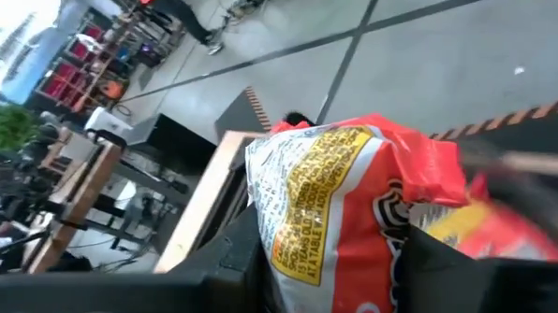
checking depth order, the red-orange Maruchan noodle packet at (342, 195) or the surface at (476, 103) nearer the camera? Reply in plain English.

Should be the red-orange Maruchan noodle packet at (342, 195).

between the surface at (442, 250) and the surface at (163, 215) which is further from camera
Reply in plain English.

It's the surface at (163, 215).

Estimate, in the real 3D scene, the distance from the red-orange Maruchan noodle packet at (342, 195) to the surface at (144, 109). Reply in plain English.

Somewhere around 503.5 centimetres.

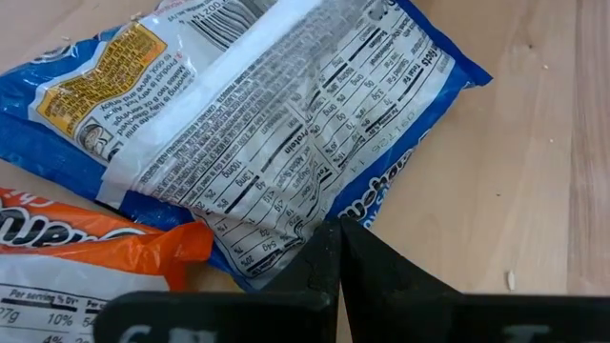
checking depth order, the surface at (377, 252) or the surface at (273, 199) nearer the camera? Reply in plain English.

Should be the surface at (377, 252).

between the packet at (253, 167) and the surface at (360, 262) which is further from camera
Reply in plain English.

It's the packet at (253, 167).

Estimate, in the real 3D scene, the distance from the surface at (69, 109) to the surface at (273, 199). Reply in plain English.

Somewhere around 6.6 centimetres.

